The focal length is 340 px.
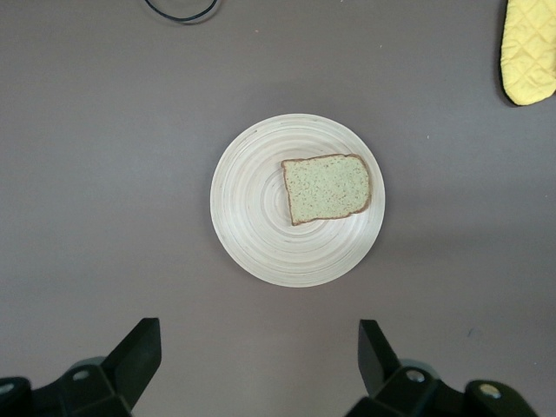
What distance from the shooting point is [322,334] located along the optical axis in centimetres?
64.8

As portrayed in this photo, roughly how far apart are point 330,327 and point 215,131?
0.427 metres

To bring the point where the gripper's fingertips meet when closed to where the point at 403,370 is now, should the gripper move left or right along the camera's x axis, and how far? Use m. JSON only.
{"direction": "right", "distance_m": 0.050}

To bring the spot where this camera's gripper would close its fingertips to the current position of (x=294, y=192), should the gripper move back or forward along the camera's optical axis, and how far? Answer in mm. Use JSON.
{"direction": "forward", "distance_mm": 428}

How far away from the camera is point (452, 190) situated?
0.610 m

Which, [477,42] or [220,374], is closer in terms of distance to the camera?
[477,42]

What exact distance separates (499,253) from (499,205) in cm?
8.9

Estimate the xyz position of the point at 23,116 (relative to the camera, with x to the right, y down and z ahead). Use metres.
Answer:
(-0.472, -0.175, 0.613)

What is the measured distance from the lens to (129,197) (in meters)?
0.626

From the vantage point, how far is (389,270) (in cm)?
63.1

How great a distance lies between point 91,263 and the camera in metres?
0.641

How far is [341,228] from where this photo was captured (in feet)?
1.983

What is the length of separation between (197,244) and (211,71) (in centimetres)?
31.5

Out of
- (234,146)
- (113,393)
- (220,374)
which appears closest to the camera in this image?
(113,393)

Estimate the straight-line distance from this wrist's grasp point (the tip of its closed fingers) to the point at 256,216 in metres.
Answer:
0.454

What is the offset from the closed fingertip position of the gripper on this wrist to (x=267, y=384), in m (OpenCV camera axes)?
(-0.016, 0.277, 0.496)

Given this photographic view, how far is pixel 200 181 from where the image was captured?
623mm

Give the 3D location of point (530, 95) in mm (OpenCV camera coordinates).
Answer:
(431, -203, 577)

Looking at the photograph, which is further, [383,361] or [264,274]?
[264,274]

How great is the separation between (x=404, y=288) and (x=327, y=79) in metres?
0.411

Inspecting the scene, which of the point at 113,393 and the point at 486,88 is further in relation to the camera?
the point at 486,88

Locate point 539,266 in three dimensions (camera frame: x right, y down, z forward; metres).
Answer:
(0.480, 0.100, 0.620)

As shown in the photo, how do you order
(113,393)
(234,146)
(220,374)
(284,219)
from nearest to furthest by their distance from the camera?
(113,393)
(234,146)
(284,219)
(220,374)

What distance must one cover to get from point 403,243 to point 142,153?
0.510 m

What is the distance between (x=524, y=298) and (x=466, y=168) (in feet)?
0.890

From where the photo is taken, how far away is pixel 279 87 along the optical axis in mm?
600

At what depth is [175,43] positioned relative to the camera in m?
0.593
